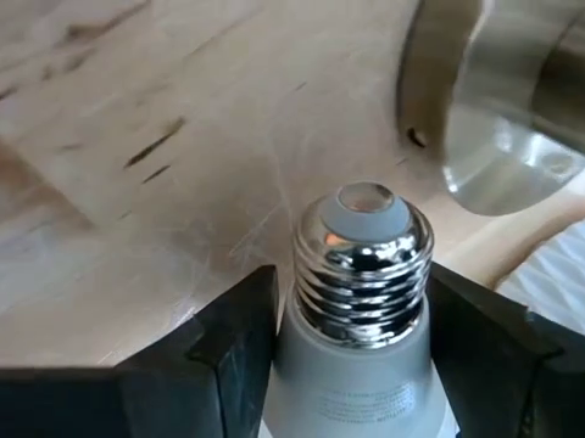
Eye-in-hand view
Okay, the lightbulb at (358, 319) versus the socket at (527, 111): which one's closer to the camera?
lightbulb
how far is it the surface at (211, 235) to the lightbulb at (358, 319)
(Unit: metres) Digits only.
0.043
distance from camera to the surface at (211, 235) (metres)? Digits only.
0.099
